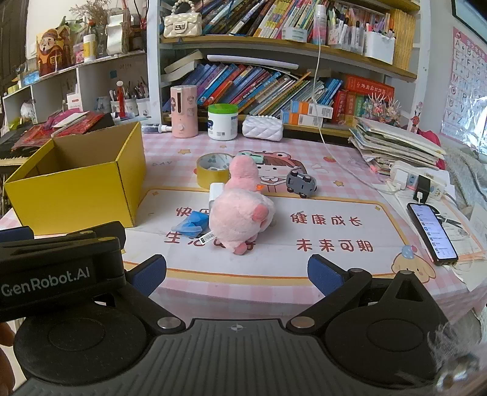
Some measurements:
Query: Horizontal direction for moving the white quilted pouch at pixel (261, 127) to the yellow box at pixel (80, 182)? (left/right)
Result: left
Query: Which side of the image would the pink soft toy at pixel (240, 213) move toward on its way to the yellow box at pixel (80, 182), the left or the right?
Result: left
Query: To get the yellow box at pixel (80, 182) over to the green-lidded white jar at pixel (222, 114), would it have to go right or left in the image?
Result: right
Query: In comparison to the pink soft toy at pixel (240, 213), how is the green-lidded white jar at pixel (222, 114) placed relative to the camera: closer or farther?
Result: farther
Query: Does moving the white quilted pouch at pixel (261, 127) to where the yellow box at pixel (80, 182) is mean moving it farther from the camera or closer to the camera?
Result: closer
